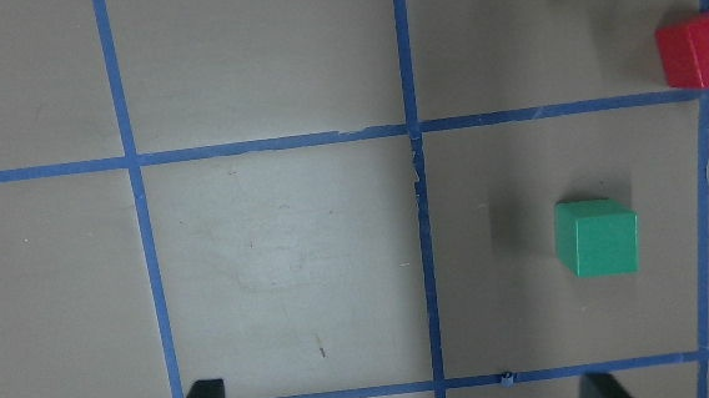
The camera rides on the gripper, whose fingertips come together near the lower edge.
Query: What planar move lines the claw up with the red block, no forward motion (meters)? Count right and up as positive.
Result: 0.244, 0.124
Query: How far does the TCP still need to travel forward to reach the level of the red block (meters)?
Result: 0.280
